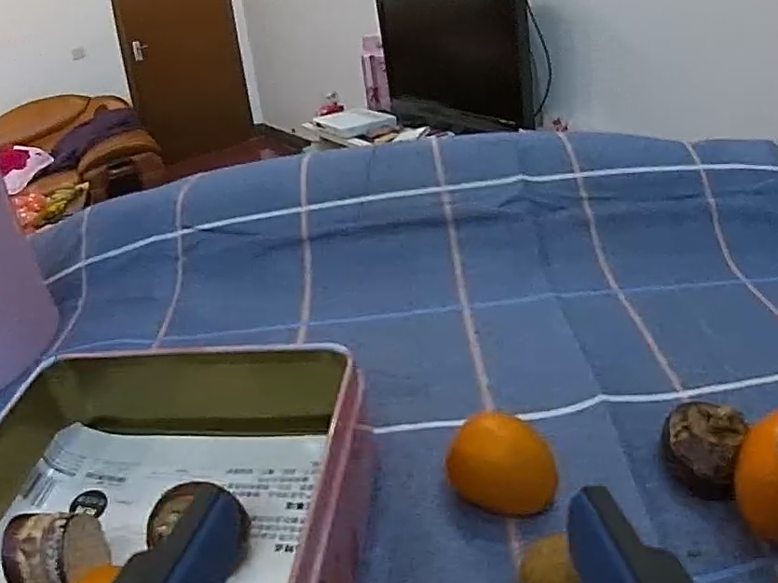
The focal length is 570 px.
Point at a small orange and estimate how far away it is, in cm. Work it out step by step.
Pixel: (501, 466)
Opposite edges: (453, 439), (555, 491)
Size in pixels = √((555 − 453)² + (491 − 439)²) = 114 px
True size ≈ 4.0 cm
Distance = focal length × true size / size in pixels = 570 × 4.0 / 114 = 20.0 cm
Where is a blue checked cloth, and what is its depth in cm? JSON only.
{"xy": [580, 285], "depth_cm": 31.2}
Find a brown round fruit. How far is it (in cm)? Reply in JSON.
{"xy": [548, 575], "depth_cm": 15.0}
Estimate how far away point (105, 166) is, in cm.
271.6
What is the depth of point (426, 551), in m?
0.184
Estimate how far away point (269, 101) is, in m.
3.761
